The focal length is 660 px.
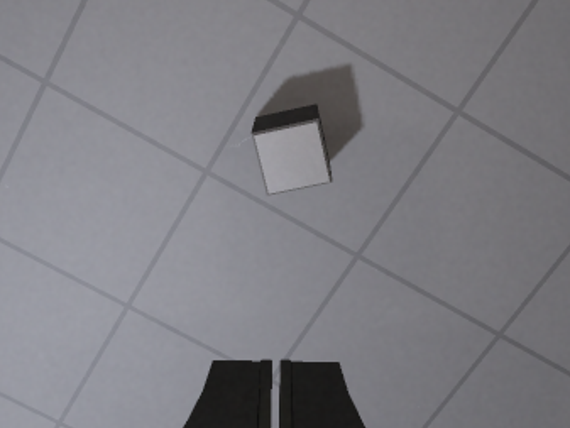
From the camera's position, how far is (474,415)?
0.804 feet

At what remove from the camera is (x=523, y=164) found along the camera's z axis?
208 millimetres

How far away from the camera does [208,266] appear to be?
0.22 meters

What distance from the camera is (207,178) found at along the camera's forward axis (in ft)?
0.70

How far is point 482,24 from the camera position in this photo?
0.19m

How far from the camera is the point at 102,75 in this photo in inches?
7.87

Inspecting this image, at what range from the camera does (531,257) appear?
0.724 feet

